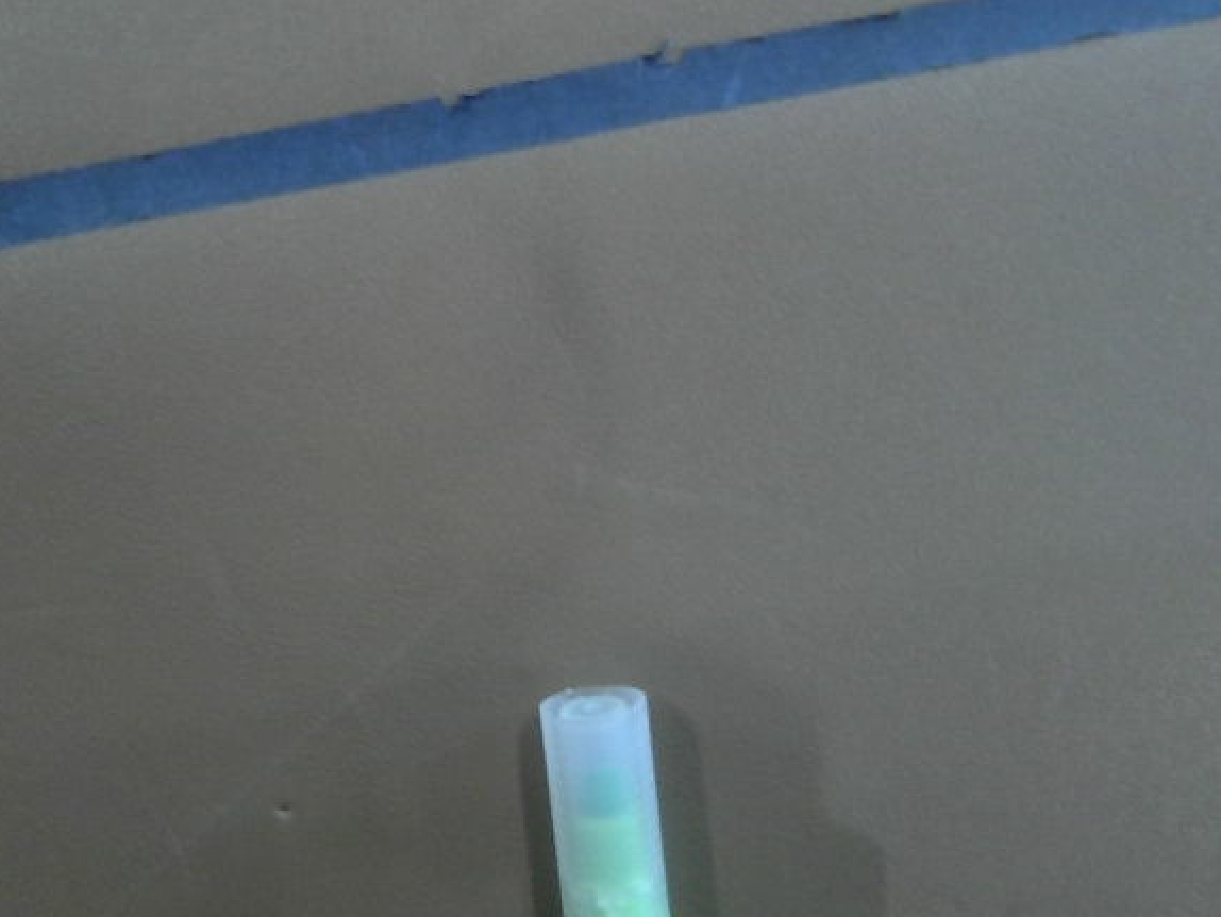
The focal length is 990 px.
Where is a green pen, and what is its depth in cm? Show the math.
Position in the image: (598, 756)
Edge pixels: (552, 810), (656, 799)
Size in pixels = sqrt((656 - 552)**2 + (810 - 799)**2) = 105 px
Actual size ~ 1.6 cm
Distance from the camera = focal length * actual size / size in pixels = 990 * 1.6 / 105 = 15.1 cm
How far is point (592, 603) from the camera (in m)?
0.153
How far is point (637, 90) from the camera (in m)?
0.151
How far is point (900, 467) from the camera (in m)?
0.152
